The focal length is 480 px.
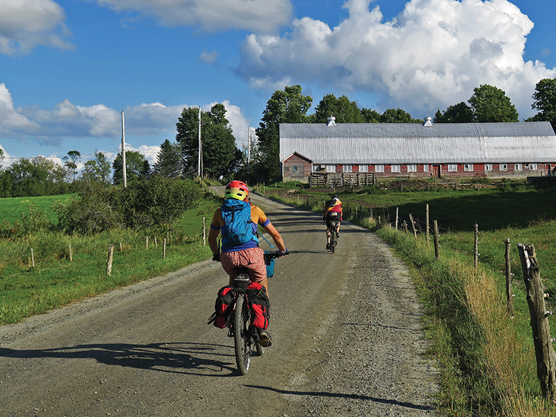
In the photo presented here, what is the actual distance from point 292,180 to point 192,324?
204 ft

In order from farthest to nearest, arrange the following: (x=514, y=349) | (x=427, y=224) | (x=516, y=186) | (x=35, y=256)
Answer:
(x=516, y=186) → (x=35, y=256) → (x=427, y=224) → (x=514, y=349)

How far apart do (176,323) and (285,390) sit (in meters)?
3.37

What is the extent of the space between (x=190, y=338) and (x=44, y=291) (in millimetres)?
7624

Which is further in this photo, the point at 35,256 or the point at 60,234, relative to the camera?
the point at 60,234

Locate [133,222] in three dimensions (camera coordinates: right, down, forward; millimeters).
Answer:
(-10806, 1016, 35656)

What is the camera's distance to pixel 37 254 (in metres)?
25.0

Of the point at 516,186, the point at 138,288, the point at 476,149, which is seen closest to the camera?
the point at 138,288

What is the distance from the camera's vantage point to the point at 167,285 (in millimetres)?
12265

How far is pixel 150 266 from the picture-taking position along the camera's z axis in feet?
49.5

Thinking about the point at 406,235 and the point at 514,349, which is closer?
the point at 514,349

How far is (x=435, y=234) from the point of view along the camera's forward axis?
47.1 feet

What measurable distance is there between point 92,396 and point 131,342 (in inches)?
77.2

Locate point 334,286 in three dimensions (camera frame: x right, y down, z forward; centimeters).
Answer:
(137, 189, 1153)

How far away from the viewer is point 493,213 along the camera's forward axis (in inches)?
1442

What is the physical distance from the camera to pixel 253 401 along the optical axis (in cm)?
497

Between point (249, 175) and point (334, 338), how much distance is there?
71126 mm

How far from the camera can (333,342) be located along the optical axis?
704 cm

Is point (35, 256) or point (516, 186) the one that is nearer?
point (35, 256)

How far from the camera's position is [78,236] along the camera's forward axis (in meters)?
31.2

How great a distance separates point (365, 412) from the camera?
4.76 metres

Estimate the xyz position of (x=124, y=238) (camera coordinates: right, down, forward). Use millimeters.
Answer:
(-10324, 1981, 31909)

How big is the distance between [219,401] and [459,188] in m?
56.4
